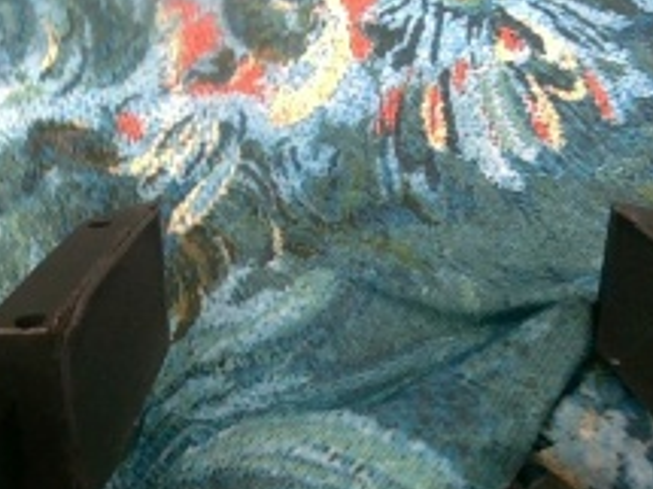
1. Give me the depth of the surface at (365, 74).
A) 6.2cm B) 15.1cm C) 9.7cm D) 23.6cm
B) 15.1cm
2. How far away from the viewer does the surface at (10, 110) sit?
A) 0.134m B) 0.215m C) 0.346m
A) 0.134m
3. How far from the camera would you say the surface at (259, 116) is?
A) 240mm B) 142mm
B) 142mm
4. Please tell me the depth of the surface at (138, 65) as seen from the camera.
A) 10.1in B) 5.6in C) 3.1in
B) 5.6in
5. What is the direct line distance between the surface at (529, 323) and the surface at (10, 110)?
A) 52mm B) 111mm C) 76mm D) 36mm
B) 111mm
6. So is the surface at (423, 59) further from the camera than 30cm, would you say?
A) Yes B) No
B) No
